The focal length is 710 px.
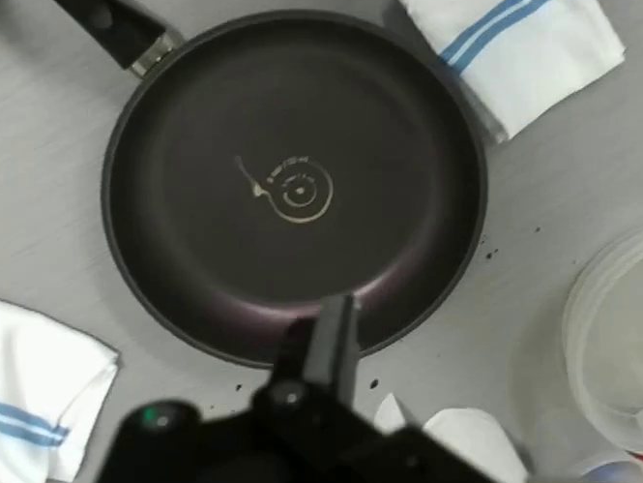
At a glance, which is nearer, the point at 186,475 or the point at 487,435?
the point at 186,475

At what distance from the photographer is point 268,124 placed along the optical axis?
1.953 ft

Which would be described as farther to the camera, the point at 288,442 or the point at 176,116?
the point at 176,116

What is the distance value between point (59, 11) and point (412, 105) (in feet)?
0.905

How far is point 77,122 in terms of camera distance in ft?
1.948

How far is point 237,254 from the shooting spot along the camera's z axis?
0.635 metres

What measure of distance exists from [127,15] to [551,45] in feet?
1.089

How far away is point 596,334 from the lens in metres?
0.676

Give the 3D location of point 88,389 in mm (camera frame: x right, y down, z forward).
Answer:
(-204, 132, 664)

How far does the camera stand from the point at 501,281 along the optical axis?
0.686 m

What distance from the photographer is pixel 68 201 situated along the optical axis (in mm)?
617

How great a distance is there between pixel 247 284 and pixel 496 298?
9.65 inches

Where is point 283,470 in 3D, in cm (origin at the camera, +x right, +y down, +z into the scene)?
(-0.6, 3.6, 11.3)

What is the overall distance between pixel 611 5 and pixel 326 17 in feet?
0.851

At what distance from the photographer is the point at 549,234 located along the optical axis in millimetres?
672

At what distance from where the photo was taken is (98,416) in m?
0.690

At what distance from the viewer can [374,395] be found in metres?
0.722

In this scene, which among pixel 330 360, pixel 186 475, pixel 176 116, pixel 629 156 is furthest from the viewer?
pixel 629 156

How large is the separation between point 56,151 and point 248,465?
53.8 centimetres

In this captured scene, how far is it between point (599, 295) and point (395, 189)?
0.215m

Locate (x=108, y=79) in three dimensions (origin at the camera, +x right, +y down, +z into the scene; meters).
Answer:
(-0.164, -0.126, 0.583)

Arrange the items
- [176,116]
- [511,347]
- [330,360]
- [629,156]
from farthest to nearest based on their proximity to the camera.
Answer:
[511,347]
[629,156]
[176,116]
[330,360]

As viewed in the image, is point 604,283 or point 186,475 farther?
point 604,283
